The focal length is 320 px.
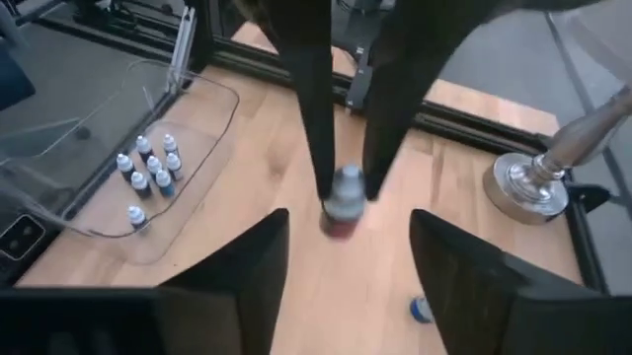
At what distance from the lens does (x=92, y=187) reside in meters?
0.444

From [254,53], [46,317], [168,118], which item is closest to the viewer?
[46,317]

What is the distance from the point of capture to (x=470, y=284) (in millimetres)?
71

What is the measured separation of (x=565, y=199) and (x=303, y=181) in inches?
17.03

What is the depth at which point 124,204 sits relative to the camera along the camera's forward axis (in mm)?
438

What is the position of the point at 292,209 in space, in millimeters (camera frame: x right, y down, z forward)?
(-33, 50, 474)

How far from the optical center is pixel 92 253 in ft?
1.286

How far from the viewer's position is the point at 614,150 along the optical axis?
2.064 meters

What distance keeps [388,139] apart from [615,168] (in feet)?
8.518

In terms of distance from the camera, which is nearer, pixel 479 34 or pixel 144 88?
pixel 144 88

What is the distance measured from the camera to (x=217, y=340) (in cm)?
5.3

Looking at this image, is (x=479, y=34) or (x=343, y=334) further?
(x=479, y=34)

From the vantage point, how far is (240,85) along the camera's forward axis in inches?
24.42

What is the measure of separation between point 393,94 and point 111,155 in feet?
1.643

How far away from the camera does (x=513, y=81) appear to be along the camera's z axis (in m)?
2.376

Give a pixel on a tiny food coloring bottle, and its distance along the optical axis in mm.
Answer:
(344, 202), 126 mm

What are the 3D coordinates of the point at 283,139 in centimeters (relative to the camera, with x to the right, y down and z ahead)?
(-5.4, -6.2, 55.4)

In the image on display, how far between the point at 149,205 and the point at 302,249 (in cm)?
22.1
